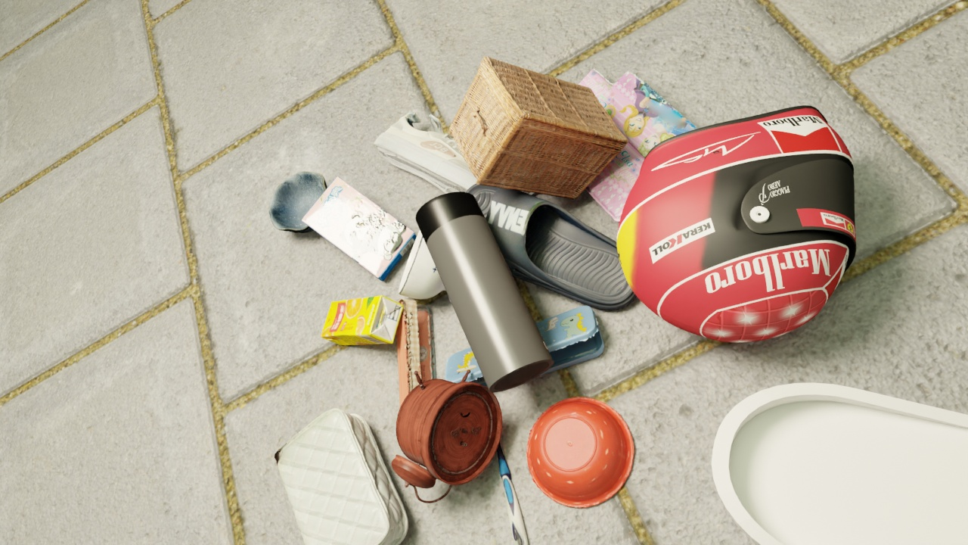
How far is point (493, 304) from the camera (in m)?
0.81
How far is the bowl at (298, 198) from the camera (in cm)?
111.6
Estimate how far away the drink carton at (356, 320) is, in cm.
96.6
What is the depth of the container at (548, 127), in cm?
88.1
